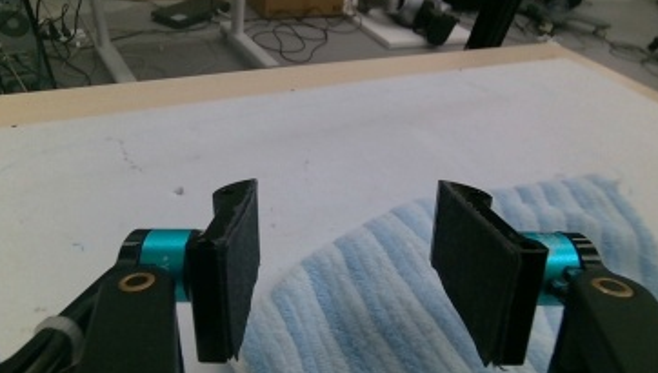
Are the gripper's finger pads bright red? No, they're black.
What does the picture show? A black two-fingered gripper is held over a white tabletop with a striped blue and white cloth on it, with cables and equipment on the floor behind.
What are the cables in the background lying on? The cables are lying on the grey floor beyond the table.
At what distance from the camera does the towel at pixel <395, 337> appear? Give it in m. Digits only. 0.150
